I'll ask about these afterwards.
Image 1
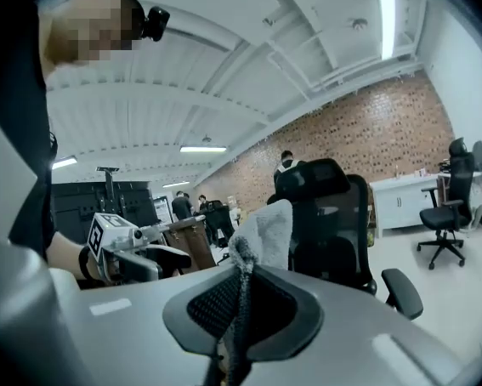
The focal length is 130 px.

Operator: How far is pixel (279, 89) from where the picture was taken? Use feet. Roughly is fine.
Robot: About 6 ft
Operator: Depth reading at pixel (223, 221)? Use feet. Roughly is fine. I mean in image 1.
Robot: About 7 ft
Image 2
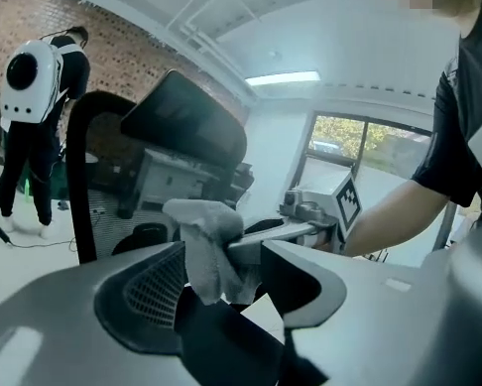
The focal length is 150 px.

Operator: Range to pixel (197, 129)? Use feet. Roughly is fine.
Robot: About 1 ft
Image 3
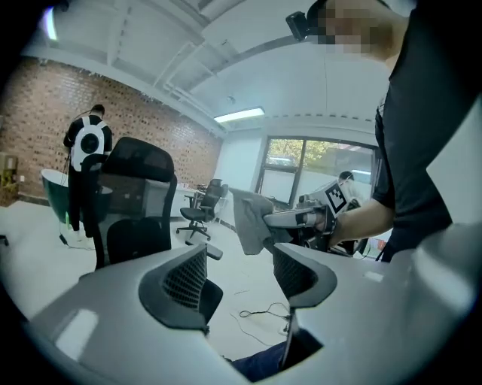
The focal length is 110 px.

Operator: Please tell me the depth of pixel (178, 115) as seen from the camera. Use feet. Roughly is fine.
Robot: About 7 ft
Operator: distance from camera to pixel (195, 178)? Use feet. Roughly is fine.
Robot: About 10 ft
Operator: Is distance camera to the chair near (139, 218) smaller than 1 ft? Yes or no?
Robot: No
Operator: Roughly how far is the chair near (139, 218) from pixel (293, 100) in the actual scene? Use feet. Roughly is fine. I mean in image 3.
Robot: About 9 ft
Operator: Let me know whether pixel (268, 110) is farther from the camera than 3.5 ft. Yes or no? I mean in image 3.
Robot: Yes
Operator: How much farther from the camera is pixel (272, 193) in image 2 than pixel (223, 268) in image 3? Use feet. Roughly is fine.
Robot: 4 ft
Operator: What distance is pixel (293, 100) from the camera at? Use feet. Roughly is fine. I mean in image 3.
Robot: About 6 ft
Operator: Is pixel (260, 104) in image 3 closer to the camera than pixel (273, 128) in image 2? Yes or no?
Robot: Yes
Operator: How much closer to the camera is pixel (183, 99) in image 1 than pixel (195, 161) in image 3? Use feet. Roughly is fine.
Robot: 4 ft
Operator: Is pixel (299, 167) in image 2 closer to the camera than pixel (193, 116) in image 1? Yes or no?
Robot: No
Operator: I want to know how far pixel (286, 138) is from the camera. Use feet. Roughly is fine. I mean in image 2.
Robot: About 9 ft
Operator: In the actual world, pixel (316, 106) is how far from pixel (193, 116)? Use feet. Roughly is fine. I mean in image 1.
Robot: About 8 ft
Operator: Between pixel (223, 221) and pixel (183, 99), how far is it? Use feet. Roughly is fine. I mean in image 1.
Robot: About 6 ft
